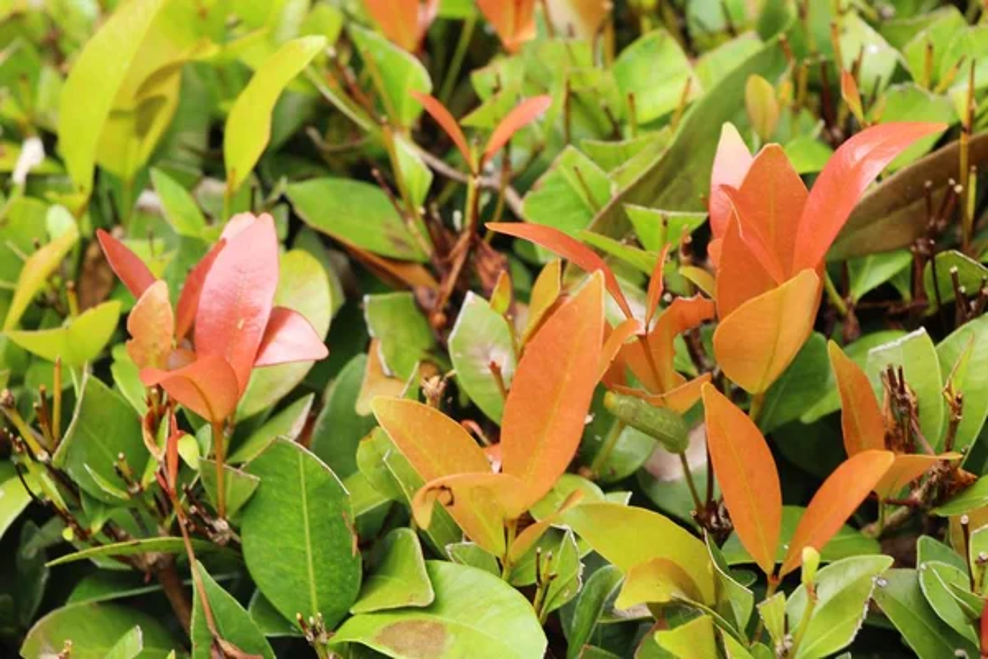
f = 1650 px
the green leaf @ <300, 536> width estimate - 2.6cm
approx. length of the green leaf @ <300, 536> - 4.5cm
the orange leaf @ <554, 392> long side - 5.0cm
